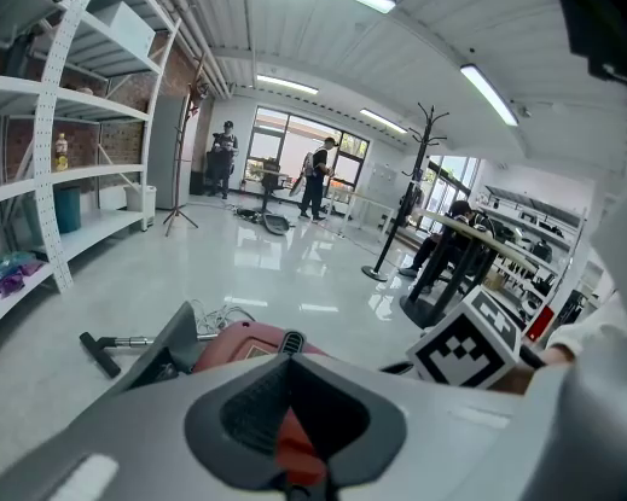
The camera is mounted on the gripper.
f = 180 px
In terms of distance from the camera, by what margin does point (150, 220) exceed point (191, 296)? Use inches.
22.9 inches
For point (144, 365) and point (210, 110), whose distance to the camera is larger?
Point (210, 110)
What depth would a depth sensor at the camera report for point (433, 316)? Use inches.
44.5 inches
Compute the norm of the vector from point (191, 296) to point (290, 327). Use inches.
21.3 inches
